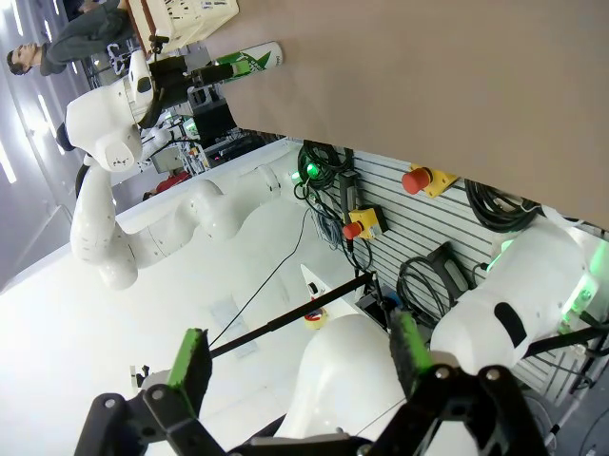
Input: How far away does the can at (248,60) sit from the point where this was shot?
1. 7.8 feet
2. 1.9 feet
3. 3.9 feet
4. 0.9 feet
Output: 2. 1.9 feet
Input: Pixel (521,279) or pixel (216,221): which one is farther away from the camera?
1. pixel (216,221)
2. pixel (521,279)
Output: 1. pixel (216,221)
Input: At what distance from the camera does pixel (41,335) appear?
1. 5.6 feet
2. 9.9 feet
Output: 1. 5.6 feet
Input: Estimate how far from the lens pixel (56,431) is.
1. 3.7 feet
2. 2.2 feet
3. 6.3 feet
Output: 3. 6.3 feet
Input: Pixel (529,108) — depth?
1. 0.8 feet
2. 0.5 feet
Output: 1. 0.8 feet
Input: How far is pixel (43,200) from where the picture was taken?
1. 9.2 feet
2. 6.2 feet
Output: 1. 9.2 feet
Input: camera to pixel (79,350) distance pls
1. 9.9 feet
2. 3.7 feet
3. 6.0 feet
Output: 3. 6.0 feet
